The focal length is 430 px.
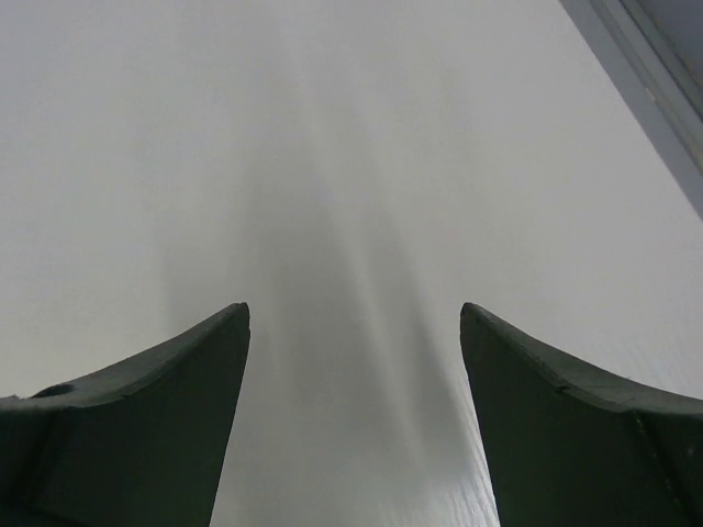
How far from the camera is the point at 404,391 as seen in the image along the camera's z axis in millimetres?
207

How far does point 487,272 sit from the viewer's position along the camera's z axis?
22.1 centimetres

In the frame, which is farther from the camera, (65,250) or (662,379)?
(65,250)

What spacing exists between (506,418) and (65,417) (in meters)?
0.09

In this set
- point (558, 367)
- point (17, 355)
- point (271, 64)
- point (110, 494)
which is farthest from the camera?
point (271, 64)

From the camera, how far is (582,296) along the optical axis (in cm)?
21.3

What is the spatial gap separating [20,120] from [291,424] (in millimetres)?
274

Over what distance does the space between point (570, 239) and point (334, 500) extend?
6.83 inches

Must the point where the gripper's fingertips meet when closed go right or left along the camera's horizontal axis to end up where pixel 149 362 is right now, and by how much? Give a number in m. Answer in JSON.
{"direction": "left", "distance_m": 0.044}

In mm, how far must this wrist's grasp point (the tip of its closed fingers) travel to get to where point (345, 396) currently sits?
76

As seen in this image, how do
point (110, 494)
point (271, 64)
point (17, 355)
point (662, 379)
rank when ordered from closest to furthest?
point (110, 494)
point (662, 379)
point (17, 355)
point (271, 64)

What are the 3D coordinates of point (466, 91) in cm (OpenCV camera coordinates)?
(6.6, -10.5, 25.8)

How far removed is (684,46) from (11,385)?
1.465ft

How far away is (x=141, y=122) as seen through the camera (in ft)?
0.90

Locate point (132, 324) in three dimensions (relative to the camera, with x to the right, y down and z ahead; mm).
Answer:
(-122, 32, 232)

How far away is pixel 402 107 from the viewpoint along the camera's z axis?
0.848 feet

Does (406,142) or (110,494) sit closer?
(110,494)

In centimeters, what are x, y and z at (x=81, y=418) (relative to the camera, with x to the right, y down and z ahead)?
(-3.9, 2.2, 6.1)

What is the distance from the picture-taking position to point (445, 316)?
0.710 feet

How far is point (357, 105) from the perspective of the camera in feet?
0.86

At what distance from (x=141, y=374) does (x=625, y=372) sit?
207 millimetres

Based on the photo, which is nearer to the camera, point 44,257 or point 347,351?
point 347,351

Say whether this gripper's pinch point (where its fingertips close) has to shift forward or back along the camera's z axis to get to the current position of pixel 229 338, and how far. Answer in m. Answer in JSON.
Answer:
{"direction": "back", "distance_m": 0.023}

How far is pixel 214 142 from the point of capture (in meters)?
0.26

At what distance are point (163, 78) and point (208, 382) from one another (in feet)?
0.83

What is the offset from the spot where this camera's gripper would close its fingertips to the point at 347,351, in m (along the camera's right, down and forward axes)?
(-0.003, 0.026, 0.066)

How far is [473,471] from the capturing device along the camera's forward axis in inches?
7.61
